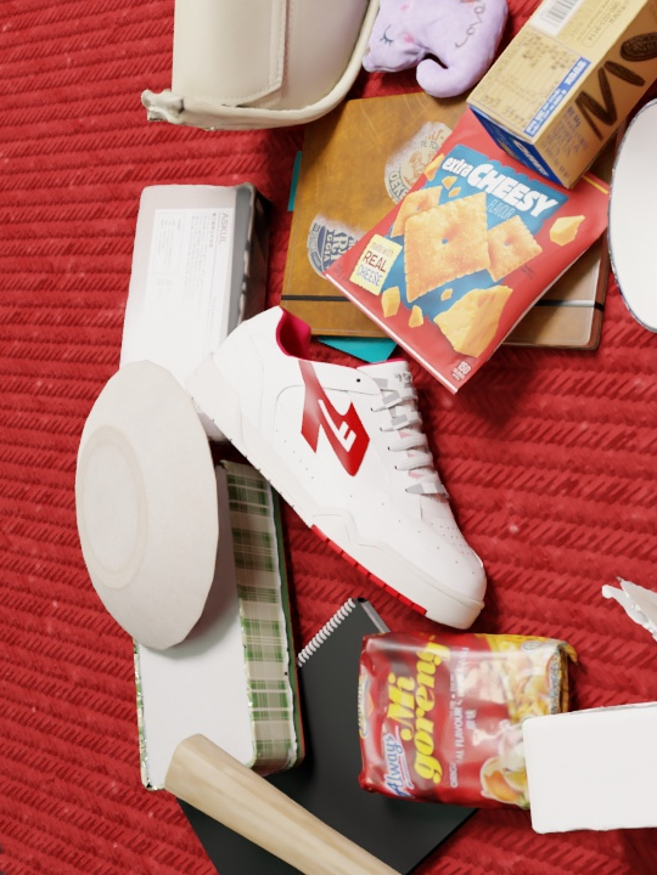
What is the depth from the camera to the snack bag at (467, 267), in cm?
65.7
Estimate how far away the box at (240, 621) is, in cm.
74.6
